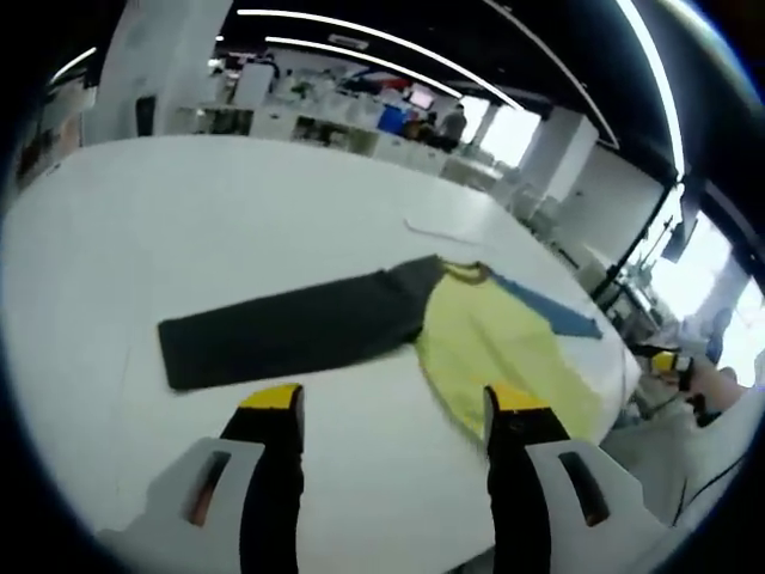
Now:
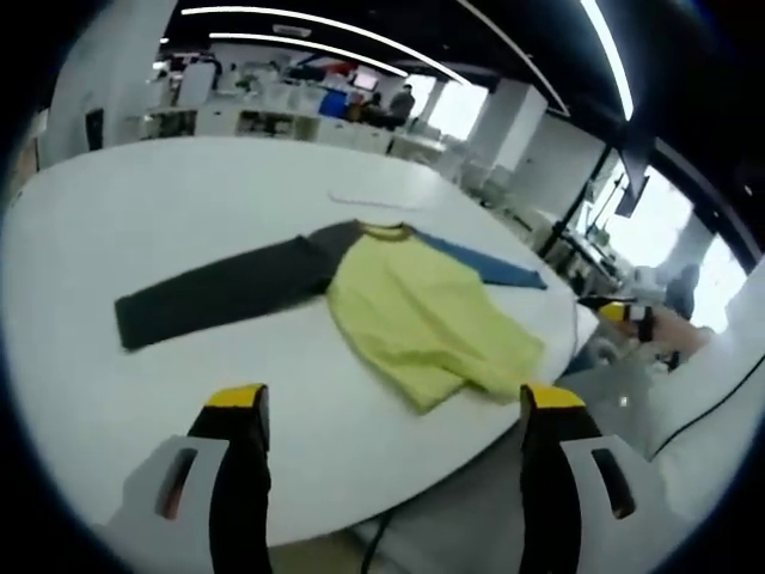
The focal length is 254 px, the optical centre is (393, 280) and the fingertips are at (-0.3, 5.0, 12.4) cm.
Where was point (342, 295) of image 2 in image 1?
[431, 346]
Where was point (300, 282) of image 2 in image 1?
[389, 328]
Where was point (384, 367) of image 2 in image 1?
[471, 427]
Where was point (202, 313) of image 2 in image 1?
[269, 355]
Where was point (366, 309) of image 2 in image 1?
[454, 362]
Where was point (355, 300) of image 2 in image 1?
[444, 352]
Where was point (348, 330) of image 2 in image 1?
[440, 389]
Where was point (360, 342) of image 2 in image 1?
[452, 403]
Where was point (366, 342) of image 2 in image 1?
[457, 402]
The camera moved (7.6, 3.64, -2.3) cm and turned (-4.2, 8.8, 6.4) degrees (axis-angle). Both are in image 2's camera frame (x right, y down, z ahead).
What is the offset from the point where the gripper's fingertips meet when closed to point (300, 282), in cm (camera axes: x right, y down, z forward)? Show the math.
Same point in image 1: (389, 328)
Lens distortion: too large to triangulate
Depth ≈ 32.6 cm
Right of the camera ≈ -12.5 cm
Down from the camera ≈ 0.4 cm
From the fingertips = (right, down, depth) - fingertips = (-12.5, 0.4, 32.6) - (-0.3, 5.0, 12.4) = (-12.2, -4.6, 20.2) cm
Is that point where the fingertips would close? no
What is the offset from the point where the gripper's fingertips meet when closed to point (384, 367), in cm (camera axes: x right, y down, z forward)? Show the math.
Same point in image 1: (471, 427)
Lens distortion: too large to triangulate
Depth ≈ 27.4 cm
Right of the camera ≈ -1.0 cm
Down from the camera ≈ 9.9 cm
From the fingertips = (right, down, depth) - fingertips = (-1.0, 9.9, 27.4) - (-0.3, 5.0, 12.4) = (-0.7, 4.9, 15.0) cm
Is that point where the fingertips would close? no
